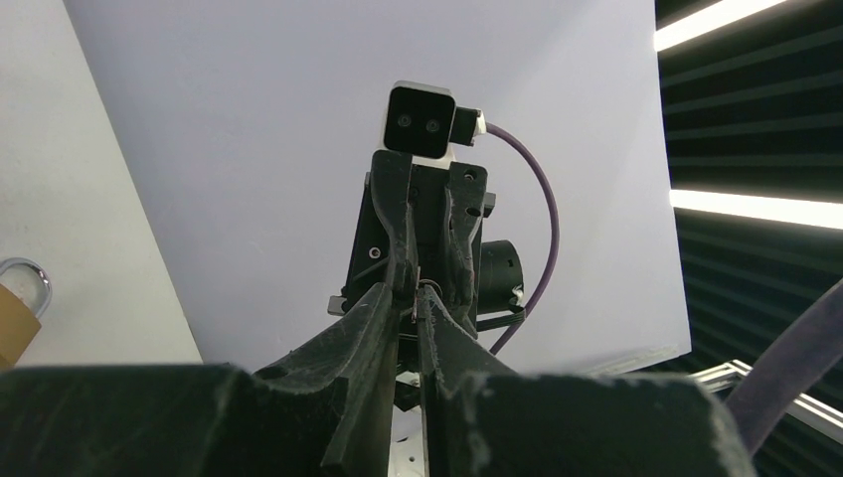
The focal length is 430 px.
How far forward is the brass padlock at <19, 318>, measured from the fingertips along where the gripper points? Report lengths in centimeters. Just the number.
9.7
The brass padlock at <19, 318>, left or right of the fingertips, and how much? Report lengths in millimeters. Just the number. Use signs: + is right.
-342
